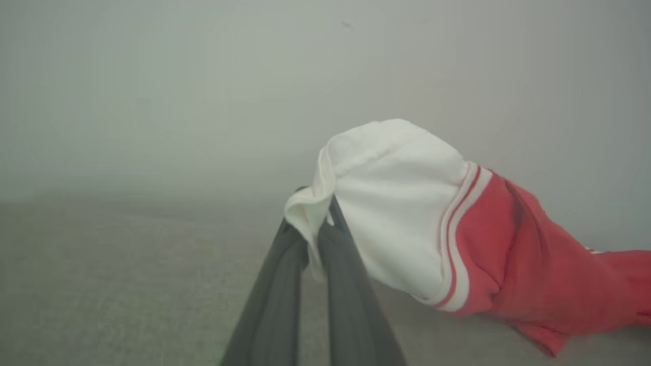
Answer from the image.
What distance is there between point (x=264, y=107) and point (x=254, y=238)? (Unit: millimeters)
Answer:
around 155 millimeters
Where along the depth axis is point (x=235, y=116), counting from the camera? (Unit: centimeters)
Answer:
around 29.7 centimeters
